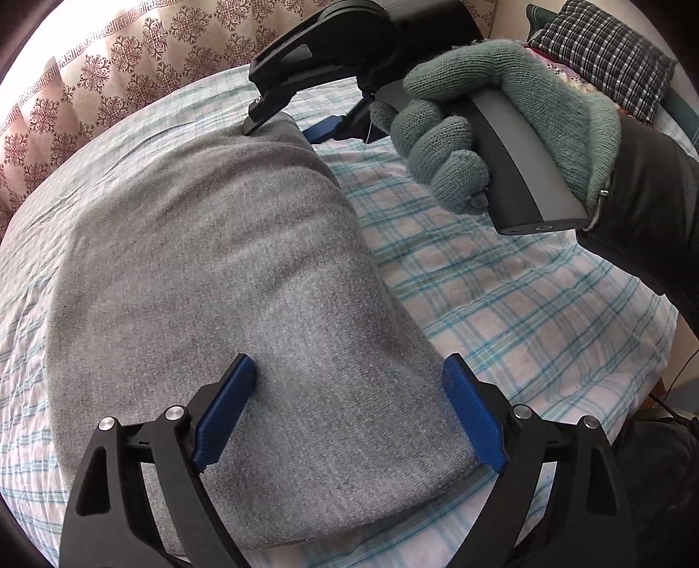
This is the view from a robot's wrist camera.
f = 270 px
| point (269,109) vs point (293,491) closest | Point (293,491) |
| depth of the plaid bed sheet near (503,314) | 0.149 metres |
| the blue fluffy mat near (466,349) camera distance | No blue fluffy mat in view |
